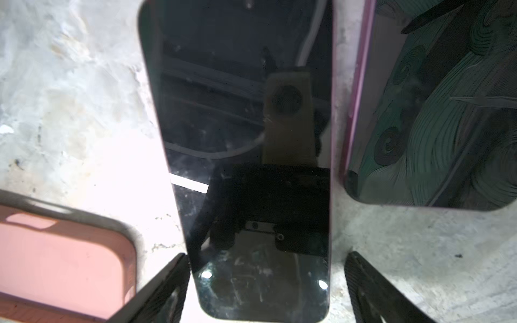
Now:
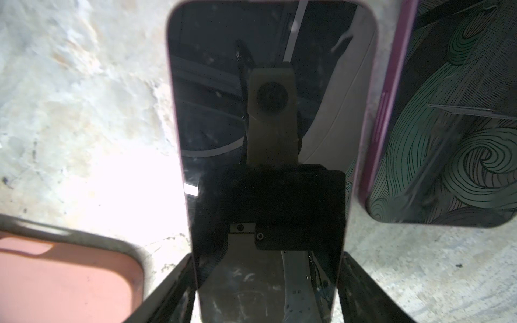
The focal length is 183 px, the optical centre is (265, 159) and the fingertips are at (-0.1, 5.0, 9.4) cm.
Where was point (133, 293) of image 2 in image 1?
[124, 270]
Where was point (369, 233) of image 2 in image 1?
[354, 216]
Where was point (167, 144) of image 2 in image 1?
[150, 126]
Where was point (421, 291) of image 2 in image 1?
[416, 283]
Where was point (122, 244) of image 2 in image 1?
[116, 223]
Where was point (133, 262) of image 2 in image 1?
[126, 240]
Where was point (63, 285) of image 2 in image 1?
[64, 257]
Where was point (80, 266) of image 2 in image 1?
[78, 240]
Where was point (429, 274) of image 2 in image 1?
[425, 264]
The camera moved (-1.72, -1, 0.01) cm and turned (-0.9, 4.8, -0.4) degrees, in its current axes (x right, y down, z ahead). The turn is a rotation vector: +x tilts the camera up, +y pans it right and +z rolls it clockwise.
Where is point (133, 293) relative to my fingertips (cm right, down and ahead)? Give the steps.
Same point in image 1: (124, 270)
Lens distortion: small
Without the rotation = (124, 270) rotated by (0.9, -4.8, 0.4) degrees = (99, 273)
Disparity in x = 99 − 133 = -34 px
Pixels from centre = 99 − 265 = -166 px
Depth = (focal length × move right − pixels from centre × move ahead) ÷ disparity = (183 × (-1.72) − (-166) × 0.01) ÷ (-34) = (-314.76 − (-1.66)) ÷ (-34) = -313.1 ÷ (-34) = 9.2 cm
Right of the camera ≈ -6.8 cm
Down from the camera ≈ 6.4 cm
From the fingertips = (right, down, depth) − fingertips = (-6.8, 6.4, 9.2) − (-0.1, 5.0, 9.4) = (-6.7, 1.4, -0.2) cm
Would closing now pinch that exact spot? no
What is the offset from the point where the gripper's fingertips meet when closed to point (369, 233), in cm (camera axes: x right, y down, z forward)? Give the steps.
Same point in image 1: (354, 216)
Lens distortion: small
Without the rotation = (354, 216) rotated by (0.9, -4.8, 0.4) degrees = (335, 211)
Disparity in x = 335 − 369 = -34 px
Pixels from centre = 335 − 265 = 70 px
Depth = (focal length × move right − pixels from centre × move ahead) ÷ disparity = (183 × (-1.72) − 70 × 0.01) ÷ (-34) = (-314.76 − 0.7) ÷ (-34) = -315.46 ÷ (-34) = 9.3 cm
Right of the camera ≈ 5.3 cm
Down from the camera ≈ 3.5 cm
From the fingertips = (right, down, depth) − fingertips = (5.3, 3.5, 9.3) − (-0.1, 5.0, 9.4) = (5.4, -1.5, -0.1) cm
Would closing now pinch that exact spot? no
